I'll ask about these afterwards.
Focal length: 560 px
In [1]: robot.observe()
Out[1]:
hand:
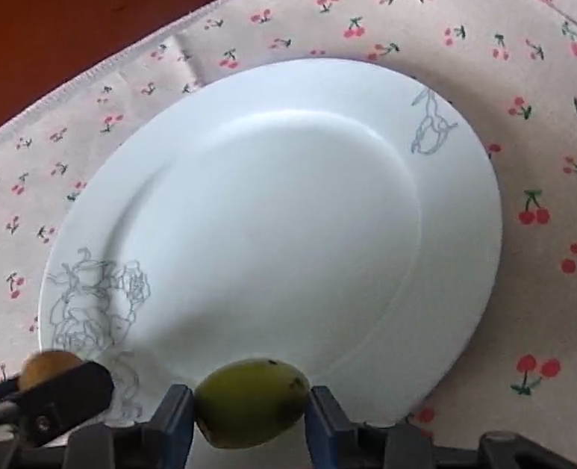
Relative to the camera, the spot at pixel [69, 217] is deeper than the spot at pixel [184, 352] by 5.7 cm.
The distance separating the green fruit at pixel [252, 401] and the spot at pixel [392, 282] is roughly 8.4 cm.
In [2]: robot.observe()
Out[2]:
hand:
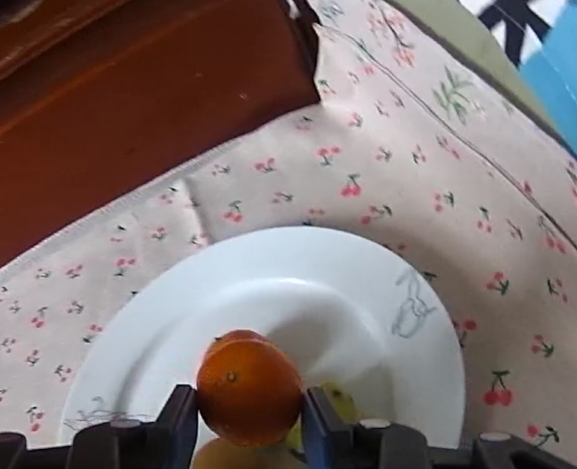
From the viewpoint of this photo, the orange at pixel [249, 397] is 13.7 cm away.
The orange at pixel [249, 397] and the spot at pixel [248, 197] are 23.1 cm apart.
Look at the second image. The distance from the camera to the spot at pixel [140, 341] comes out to 29.6 cm.
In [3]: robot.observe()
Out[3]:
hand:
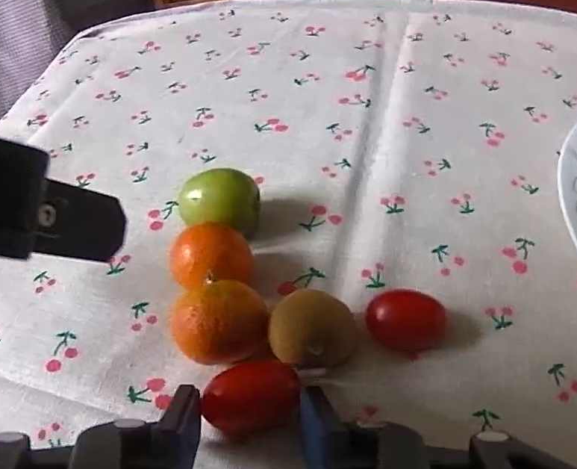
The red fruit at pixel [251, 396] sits 14.2 cm from the camera.
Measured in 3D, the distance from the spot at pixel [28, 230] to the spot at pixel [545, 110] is 26.6 cm.
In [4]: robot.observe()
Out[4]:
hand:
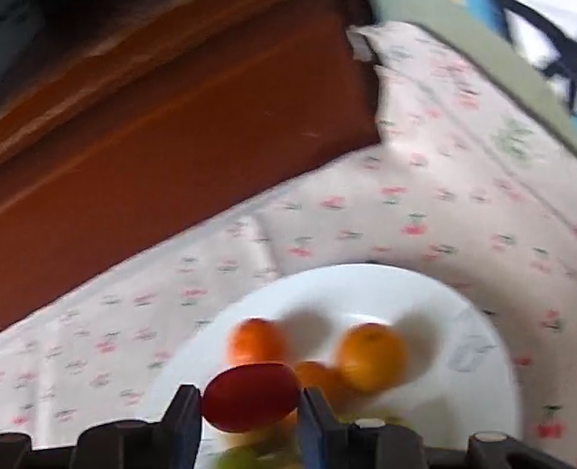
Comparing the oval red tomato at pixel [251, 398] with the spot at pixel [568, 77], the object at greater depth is the spot at pixel [568, 77].
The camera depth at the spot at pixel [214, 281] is 37.9 cm.
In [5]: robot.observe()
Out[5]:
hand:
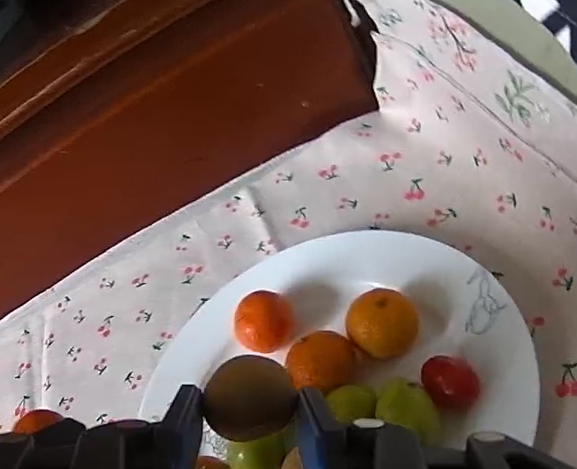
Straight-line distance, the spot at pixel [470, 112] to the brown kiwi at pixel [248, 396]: 22.0 cm.
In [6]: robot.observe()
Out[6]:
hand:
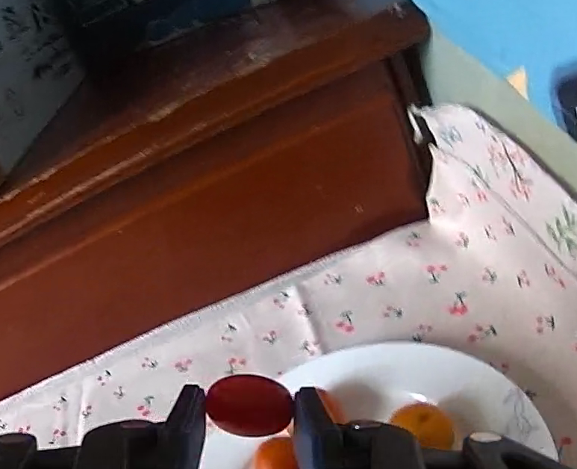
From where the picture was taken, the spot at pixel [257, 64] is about 32.7 cm away.
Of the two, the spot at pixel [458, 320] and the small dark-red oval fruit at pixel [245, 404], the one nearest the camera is the small dark-red oval fruit at pixel [245, 404].
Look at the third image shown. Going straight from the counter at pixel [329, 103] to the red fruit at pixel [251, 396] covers 19.0 cm.
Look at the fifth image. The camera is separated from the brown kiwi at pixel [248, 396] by 13.5 cm.
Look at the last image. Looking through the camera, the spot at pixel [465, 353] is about 29.2 cm away.
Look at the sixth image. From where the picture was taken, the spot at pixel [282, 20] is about 40.6 cm away.
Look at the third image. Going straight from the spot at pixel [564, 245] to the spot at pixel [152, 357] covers 16.5 cm.
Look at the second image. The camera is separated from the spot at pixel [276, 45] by 36.5 cm.
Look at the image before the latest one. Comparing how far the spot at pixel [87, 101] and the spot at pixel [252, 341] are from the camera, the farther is the spot at pixel [87, 101].
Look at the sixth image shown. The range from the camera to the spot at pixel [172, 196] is 37.1 cm.
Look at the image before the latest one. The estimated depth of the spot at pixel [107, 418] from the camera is 31.2 cm.
